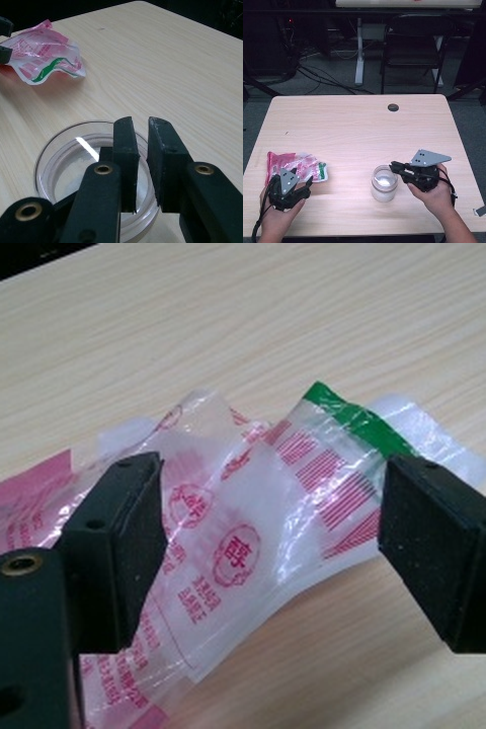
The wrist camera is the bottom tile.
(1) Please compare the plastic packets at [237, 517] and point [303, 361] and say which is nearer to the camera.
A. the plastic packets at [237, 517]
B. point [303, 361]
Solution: A
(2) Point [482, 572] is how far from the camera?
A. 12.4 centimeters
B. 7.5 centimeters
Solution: B
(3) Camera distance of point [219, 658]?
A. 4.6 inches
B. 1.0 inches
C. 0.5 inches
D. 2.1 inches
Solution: A
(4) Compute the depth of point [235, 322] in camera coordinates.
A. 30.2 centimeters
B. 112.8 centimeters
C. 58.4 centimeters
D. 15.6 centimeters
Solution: A
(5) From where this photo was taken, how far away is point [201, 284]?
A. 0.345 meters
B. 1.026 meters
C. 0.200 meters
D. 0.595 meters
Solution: A
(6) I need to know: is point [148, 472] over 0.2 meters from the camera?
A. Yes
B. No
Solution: B
